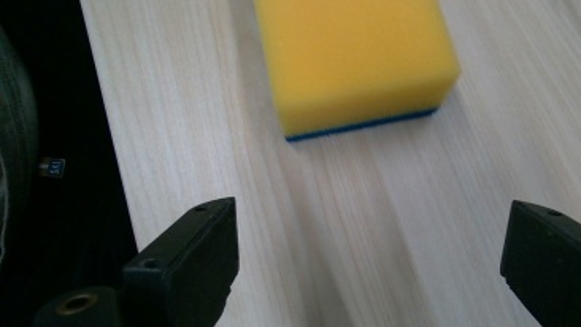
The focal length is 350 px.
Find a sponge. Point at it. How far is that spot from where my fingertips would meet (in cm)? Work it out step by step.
Where the fingertips would meet: pixel (363, 210), depth ≈ 11.2 cm
Sponge: pixel (357, 61), depth ≈ 12.6 cm
Ahead = object depth − fingertip depth = 12.6 − 11.2 = 1.4 cm
Right of the fingertips ≈ -0.1 cm
Down from the fingertips ≈ -5.4 cm
Total distance = √(ahead² + right² + down²) = √(1.4² + (-0.1)² + (-5.4)²) = 5.6 cm
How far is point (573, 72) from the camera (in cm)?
16.5
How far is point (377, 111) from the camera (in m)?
0.142
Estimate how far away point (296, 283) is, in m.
0.143
